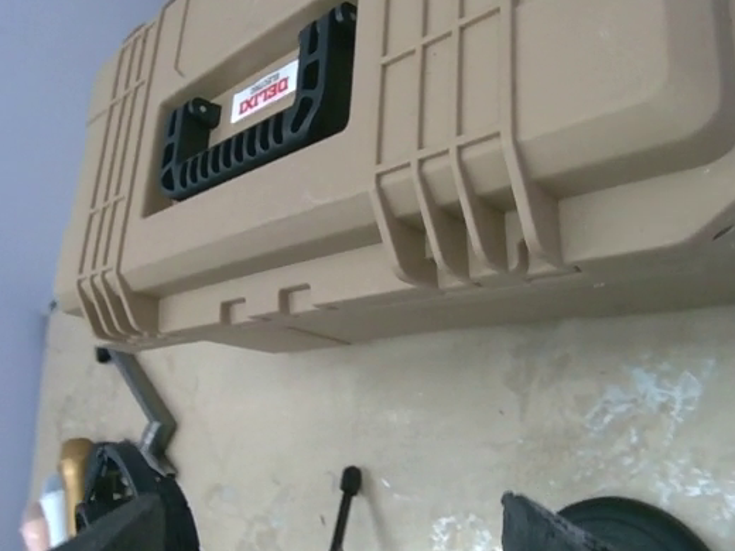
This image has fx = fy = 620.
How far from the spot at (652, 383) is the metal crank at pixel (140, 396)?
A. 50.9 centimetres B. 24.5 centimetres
A
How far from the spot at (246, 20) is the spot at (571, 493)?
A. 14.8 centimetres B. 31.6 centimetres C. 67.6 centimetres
B
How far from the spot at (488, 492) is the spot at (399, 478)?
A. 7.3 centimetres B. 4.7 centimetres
A
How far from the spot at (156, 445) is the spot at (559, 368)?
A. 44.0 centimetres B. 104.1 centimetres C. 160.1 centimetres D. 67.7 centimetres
A
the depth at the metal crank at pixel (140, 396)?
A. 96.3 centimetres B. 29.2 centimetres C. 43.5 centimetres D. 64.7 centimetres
D
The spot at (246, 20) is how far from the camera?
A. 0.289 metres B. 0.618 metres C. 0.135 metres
A
